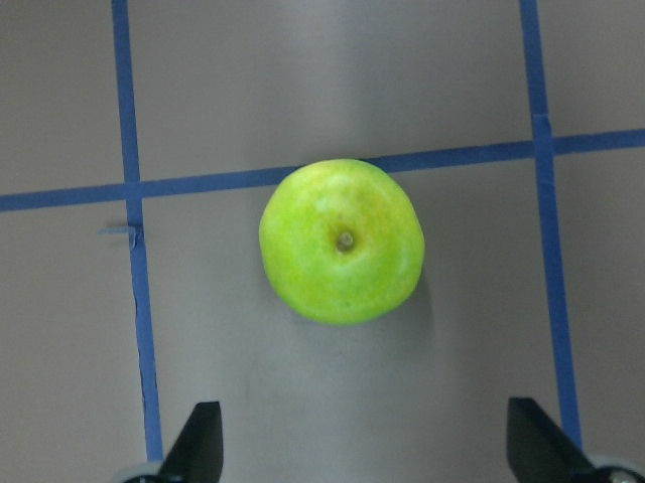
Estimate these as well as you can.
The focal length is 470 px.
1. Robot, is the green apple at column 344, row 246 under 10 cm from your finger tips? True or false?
true
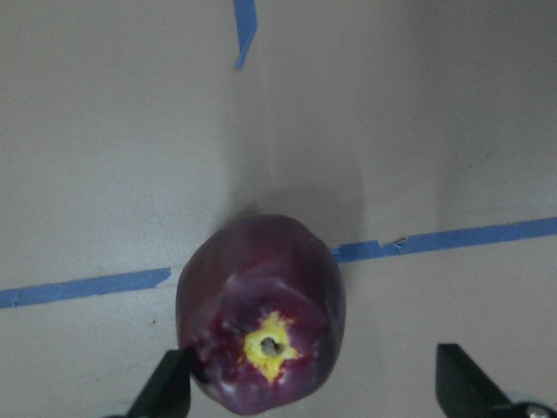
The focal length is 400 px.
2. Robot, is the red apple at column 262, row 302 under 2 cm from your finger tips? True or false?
false
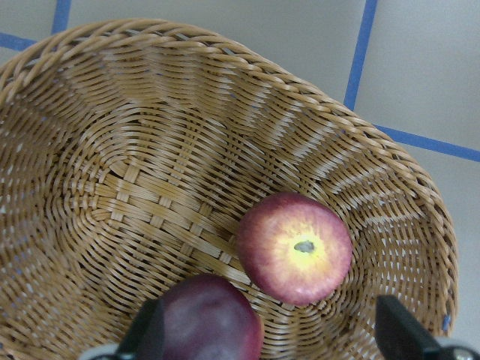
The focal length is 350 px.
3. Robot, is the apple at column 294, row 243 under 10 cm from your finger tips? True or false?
true
